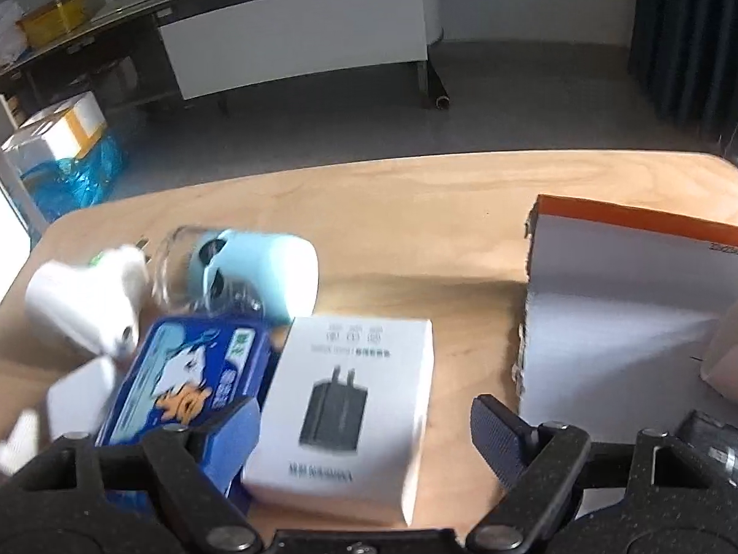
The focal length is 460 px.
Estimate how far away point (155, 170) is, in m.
1.104
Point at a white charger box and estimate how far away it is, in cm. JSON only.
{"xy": [349, 412], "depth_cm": 15.0}
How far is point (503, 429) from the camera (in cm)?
10.4
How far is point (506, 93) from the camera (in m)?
1.113
